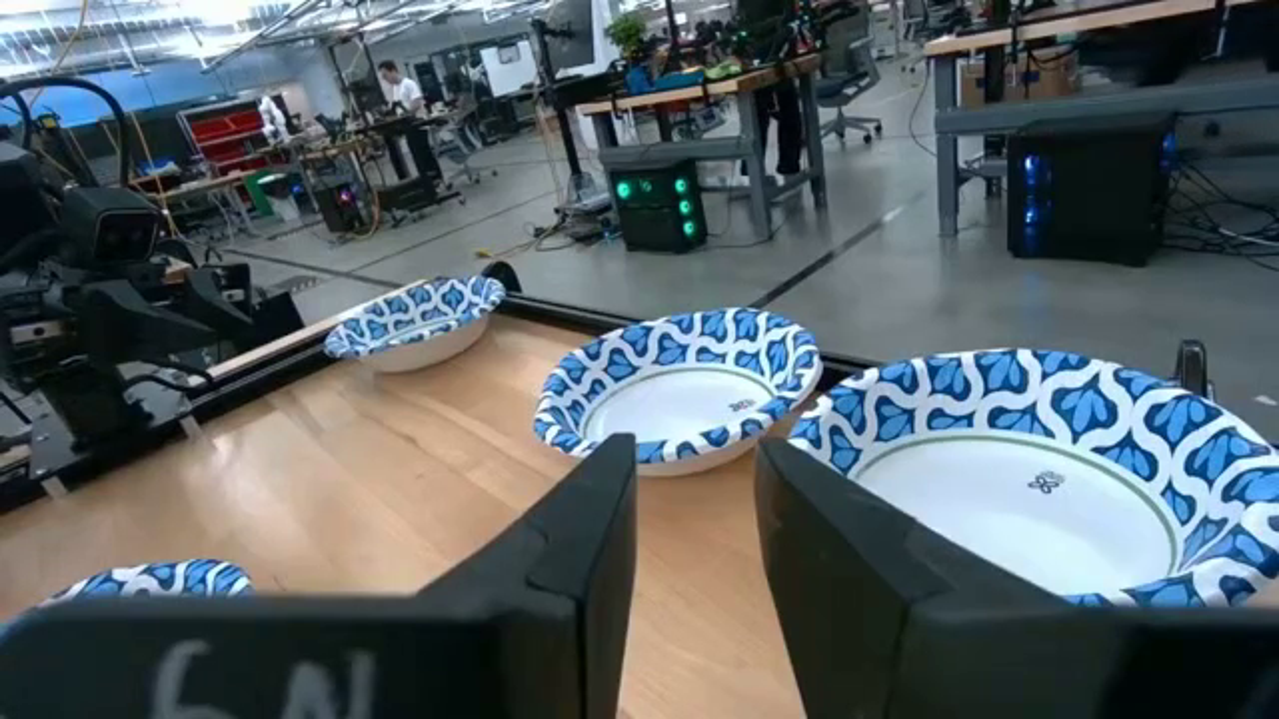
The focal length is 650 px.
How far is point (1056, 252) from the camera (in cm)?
259.0
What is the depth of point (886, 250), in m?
3.086
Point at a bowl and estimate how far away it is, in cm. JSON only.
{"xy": [690, 378], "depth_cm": 48.3}
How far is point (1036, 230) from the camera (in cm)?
261.0
